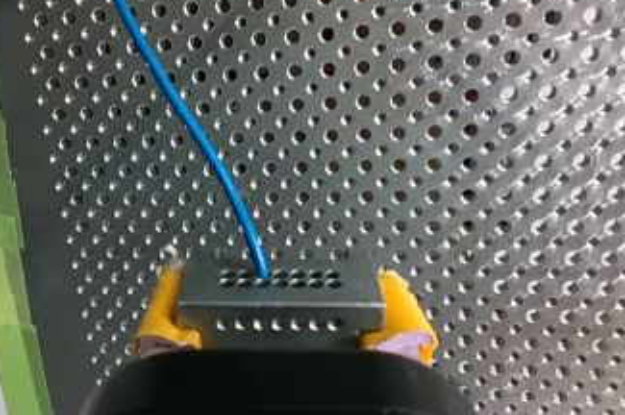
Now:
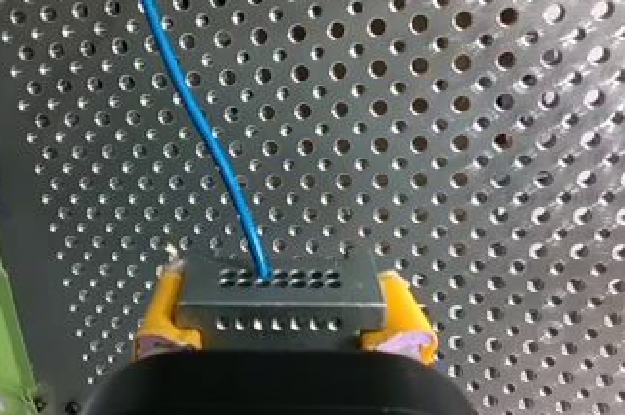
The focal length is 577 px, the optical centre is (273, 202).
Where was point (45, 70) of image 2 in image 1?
[81, 157]
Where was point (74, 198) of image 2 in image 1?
[100, 265]
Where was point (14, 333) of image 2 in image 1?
[38, 383]
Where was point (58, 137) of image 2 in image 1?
[89, 213]
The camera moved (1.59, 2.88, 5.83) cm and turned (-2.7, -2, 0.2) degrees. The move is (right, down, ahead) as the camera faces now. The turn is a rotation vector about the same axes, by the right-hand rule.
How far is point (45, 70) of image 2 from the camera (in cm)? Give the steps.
Match in image 1: (81, 157)
Lens distortion: small
Without the rotation = (81, 157) rotated by (2.7, 2, -0.2) degrees = (102, 131)
Parallax in y = 131 - 70 = 61 px
Pixels from centre = 131 - 202 = -71 px
Depth = (focal length * move down - pixels from centre * move ahead) / parallax = (577 * 2.88 - (-71) * 5.83) / 61 = (1661.76 - (-413.93)) / 61 = 2075.69 / 61 = 34.0 cm
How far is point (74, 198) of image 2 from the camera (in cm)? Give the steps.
Match in image 1: (100, 265)
Lens distortion: small
Without the rotation = (100, 265) rotated by (2.7, 2, -0.2) degrees = (123, 238)
Parallax in x = 123 - 74 = 49 px
Pixels from centre = 123 - 273 = -150 px
Depth = (focal length * move right - pixels from centre * move ahead) / parallax = (577 * 1.59 - (-150) * 5.83) / 49 = (917.43 - (-874.5)) / 49 = 1791.93 / 49 = 36.6 cm
